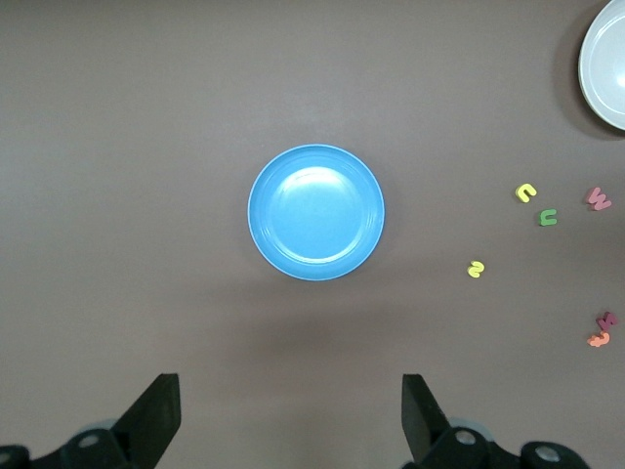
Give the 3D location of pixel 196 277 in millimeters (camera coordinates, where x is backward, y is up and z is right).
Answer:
(-583, -60, -183)

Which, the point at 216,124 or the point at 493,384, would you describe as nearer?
the point at 216,124

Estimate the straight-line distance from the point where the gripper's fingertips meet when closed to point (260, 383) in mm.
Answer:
478

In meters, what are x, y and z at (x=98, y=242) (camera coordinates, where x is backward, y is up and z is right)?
(-0.576, -0.006, -0.333)

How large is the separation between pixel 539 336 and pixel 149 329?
2.017ft

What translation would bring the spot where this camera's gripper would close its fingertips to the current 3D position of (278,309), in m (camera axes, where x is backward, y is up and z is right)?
(-0.424, -0.047, -0.047)

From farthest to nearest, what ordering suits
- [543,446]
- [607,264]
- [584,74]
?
[607,264]
[584,74]
[543,446]

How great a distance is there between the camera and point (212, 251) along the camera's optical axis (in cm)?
57.7

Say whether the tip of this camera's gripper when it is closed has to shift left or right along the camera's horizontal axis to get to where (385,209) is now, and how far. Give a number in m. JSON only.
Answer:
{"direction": "right", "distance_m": 0.115}

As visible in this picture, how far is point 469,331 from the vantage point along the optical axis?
592mm

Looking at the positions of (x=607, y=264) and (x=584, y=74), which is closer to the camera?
(x=584, y=74)

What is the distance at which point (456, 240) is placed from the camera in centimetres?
57.3

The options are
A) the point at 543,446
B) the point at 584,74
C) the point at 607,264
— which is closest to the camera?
the point at 543,446

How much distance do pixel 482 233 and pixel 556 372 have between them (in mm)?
261

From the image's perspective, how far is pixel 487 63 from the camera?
540 millimetres

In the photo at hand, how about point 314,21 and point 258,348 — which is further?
point 258,348

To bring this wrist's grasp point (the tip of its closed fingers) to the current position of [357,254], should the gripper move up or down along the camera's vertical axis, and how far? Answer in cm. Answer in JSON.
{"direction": "up", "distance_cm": 3.9}

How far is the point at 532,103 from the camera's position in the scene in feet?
1.794

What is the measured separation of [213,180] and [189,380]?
0.321 meters

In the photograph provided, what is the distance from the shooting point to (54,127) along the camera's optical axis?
55.5 centimetres

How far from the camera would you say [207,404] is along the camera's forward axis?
60.9 cm

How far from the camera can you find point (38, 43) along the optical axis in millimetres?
540

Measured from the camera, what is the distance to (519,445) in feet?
2.022

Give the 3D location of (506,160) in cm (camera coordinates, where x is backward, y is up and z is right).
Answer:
(-55.8, 11.6, 28.3)

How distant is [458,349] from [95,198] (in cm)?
60.7

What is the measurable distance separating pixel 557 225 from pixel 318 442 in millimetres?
508

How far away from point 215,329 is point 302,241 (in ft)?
0.645
